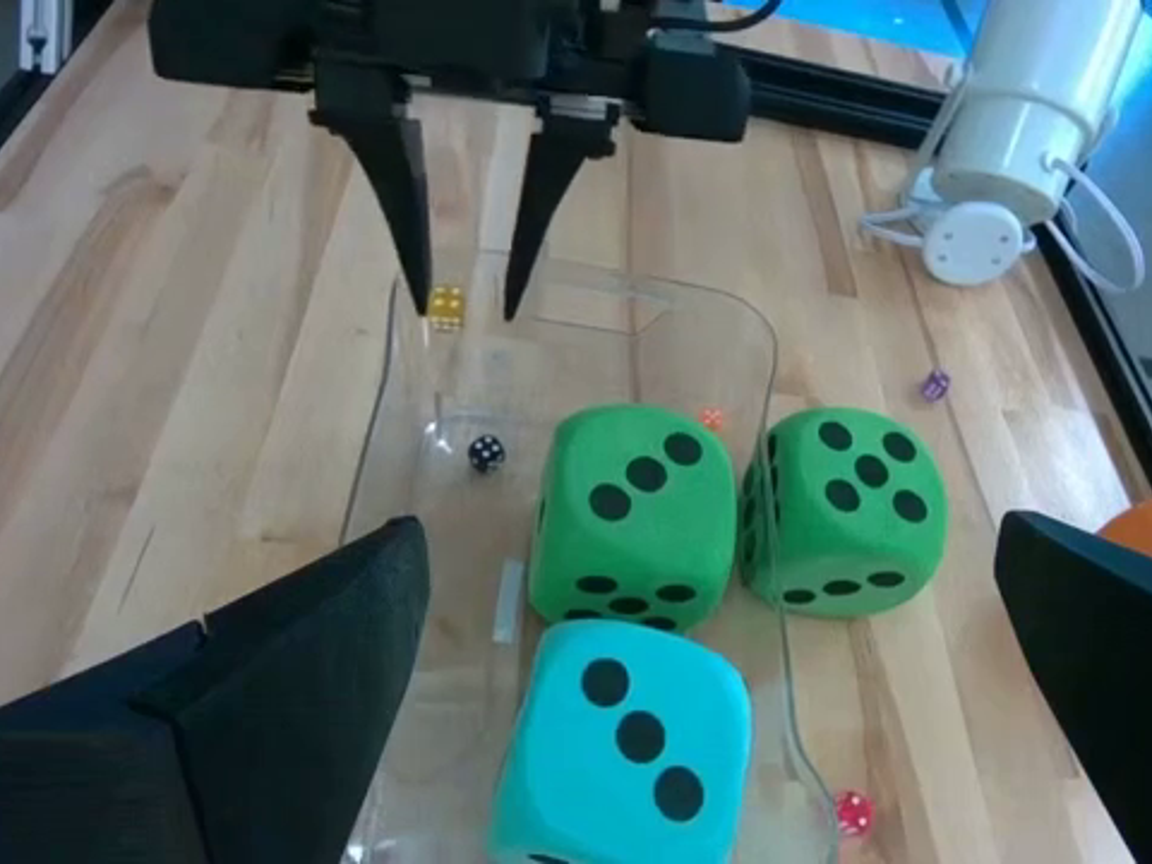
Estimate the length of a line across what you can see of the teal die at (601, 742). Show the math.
Real size: about 8.0 cm
Edges: (512, 742), (750, 742)
Size in the image = 750 - 512 = 238 px
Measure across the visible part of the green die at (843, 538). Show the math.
Real size: about 10.0 cm
Edges: (843, 409), (843, 615)
Size in the image = 615 - 409 = 206 px
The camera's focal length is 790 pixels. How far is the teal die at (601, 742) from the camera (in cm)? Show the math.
Depth = focal length * real size / size in the image = 790 * 8.0 / 238 = 26.6 cm
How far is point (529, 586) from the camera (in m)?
0.334
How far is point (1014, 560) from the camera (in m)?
0.105
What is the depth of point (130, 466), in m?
0.358
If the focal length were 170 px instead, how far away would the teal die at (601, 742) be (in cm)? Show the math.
Depth = focal length * real size / size in the image = 170 * 8.0 / 238 = 5.7 cm
